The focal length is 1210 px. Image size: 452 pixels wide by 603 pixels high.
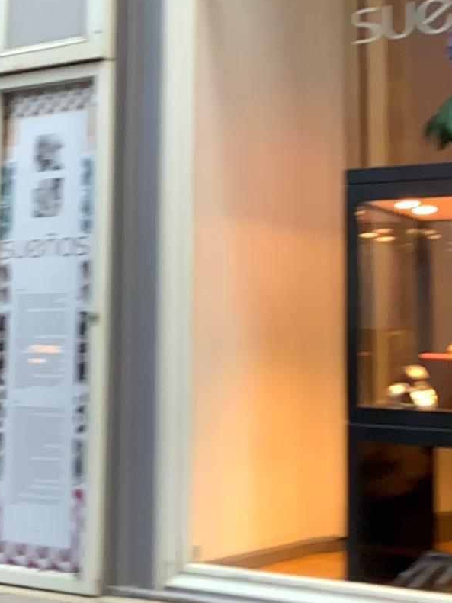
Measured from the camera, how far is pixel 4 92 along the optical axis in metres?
3.83

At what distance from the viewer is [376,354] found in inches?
168

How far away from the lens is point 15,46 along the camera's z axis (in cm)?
381

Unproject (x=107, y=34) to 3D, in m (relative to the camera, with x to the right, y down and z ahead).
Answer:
(-0.37, -0.83, 3.74)

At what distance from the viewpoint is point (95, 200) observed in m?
3.71

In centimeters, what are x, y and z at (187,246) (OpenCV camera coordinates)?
(-12, -17, 375)

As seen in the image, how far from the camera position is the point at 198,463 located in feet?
12.4

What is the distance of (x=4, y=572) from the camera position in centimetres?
385

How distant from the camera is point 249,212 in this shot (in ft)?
13.2

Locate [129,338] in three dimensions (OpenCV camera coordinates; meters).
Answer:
(-0.29, 0.11, 3.68)

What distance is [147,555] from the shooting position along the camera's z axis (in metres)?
3.71

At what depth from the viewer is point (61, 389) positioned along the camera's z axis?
12.4 feet
